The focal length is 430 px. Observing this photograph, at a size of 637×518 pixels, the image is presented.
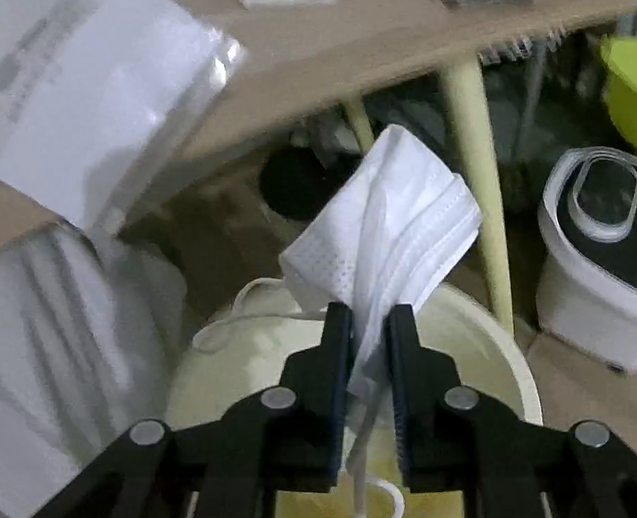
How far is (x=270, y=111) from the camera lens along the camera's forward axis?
23.0 centimetres

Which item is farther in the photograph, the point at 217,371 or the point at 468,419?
the point at 217,371

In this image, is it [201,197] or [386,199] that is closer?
[386,199]

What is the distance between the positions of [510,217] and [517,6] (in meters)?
0.85

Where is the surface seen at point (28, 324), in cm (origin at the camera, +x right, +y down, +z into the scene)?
(-21.3, 5.5, 25.9)

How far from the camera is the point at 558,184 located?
63.5cm

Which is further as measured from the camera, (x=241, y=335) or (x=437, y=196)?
(x=241, y=335)

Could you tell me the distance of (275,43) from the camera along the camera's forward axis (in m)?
0.27

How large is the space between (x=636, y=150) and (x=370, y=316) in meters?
0.98

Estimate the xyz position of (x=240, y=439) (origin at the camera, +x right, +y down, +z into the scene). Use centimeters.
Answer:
(-1.5, 3.3, 7.2)

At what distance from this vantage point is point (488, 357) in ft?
0.87

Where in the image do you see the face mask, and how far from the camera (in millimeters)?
(396, 217), 133 millimeters

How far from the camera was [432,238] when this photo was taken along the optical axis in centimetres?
13.2

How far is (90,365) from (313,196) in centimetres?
93.5

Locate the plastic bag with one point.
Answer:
(33,49)

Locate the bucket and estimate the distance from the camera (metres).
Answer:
(500,363), 0.251 metres

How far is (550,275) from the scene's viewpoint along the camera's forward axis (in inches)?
26.61

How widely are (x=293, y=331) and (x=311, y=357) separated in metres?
0.22

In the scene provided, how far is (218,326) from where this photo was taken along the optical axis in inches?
11.14

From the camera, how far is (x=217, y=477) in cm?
6.3
